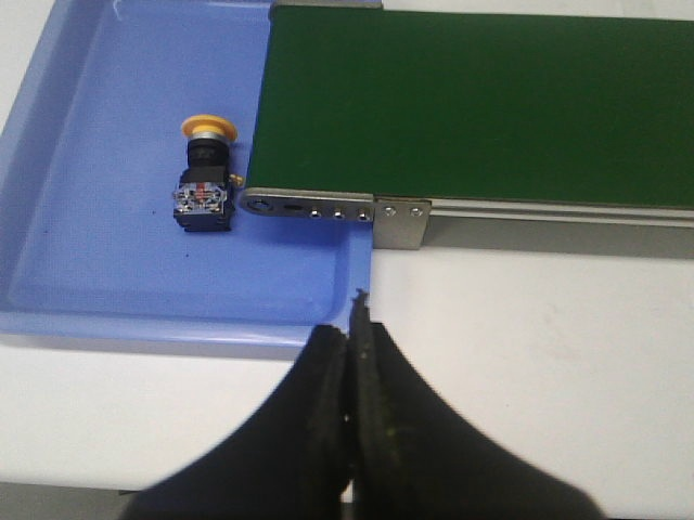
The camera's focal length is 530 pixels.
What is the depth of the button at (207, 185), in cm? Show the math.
Real size ~ 8.2 cm
Opposite edges: (202, 231), (217, 116)
Size in pixels = sqrt((217 - 202)**2 + (231 - 116)**2) = 116 px
Depth = focal length * real size / size in pixels = 530 * 8.2 / 116 = 37.5 cm
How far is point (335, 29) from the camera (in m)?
0.36
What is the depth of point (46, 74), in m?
0.40
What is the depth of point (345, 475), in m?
0.10
